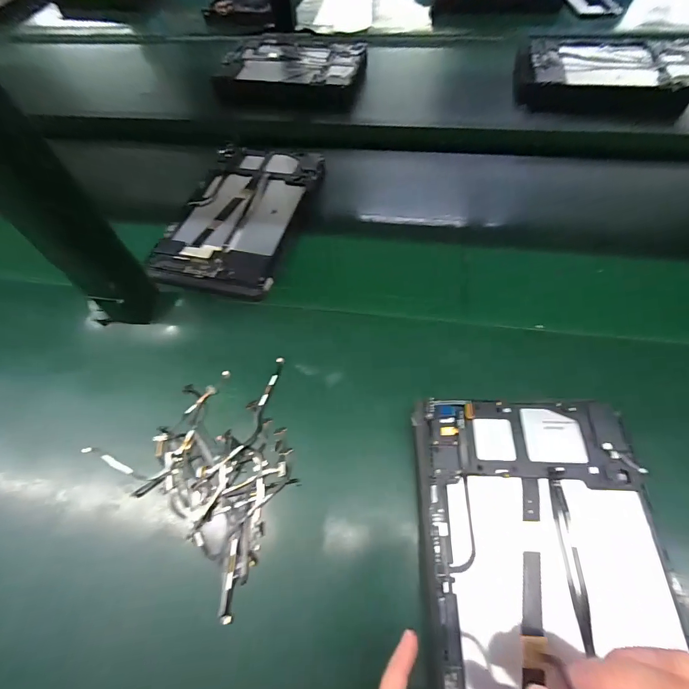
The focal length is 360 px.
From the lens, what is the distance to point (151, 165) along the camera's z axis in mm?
596

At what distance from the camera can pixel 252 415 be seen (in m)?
0.33

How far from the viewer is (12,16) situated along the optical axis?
94.3 cm

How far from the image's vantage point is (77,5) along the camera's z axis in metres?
0.89

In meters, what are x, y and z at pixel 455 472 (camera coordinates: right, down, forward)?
(0.084, 0.096, 0.274)

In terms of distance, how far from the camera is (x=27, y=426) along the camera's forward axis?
359 mm

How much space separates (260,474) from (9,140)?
29.9 centimetres

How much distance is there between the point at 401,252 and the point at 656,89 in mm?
480

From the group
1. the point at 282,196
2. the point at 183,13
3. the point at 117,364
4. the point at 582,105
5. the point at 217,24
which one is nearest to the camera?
the point at 117,364

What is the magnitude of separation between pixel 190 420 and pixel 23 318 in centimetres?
56.7

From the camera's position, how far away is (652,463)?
438 millimetres

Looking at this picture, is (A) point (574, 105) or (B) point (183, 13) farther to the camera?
(B) point (183, 13)

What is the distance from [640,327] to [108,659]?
567 mm

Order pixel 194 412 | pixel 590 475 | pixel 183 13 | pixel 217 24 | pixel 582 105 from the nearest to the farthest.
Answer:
pixel 590 475 → pixel 194 412 → pixel 582 105 → pixel 217 24 → pixel 183 13

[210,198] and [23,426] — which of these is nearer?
[23,426]

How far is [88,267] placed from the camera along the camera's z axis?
32.8cm

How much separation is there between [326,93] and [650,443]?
0.72 m

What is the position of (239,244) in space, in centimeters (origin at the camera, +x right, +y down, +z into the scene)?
(-12.4, -11.9, 43.0)

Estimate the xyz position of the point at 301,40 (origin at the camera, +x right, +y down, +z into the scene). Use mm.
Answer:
(-81, -568, 678)

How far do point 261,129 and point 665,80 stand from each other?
0.67 metres

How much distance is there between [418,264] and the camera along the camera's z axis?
43.5cm

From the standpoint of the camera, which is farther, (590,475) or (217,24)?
(217,24)

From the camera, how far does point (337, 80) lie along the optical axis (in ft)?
1.92
